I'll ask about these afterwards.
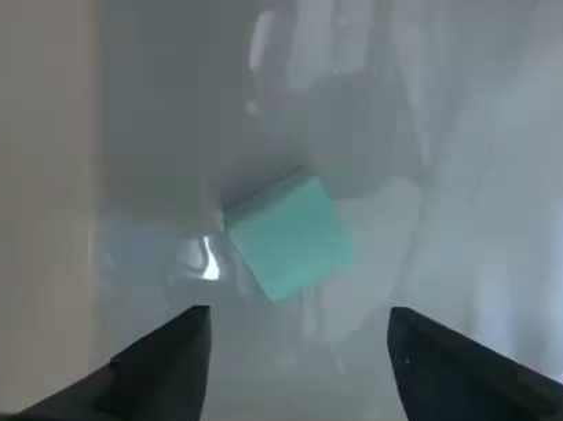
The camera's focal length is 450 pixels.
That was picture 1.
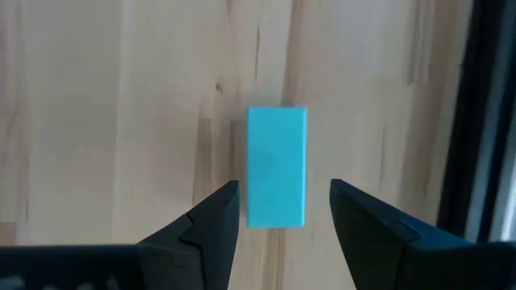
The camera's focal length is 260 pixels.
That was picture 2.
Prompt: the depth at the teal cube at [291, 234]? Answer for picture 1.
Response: About 5.0 inches.

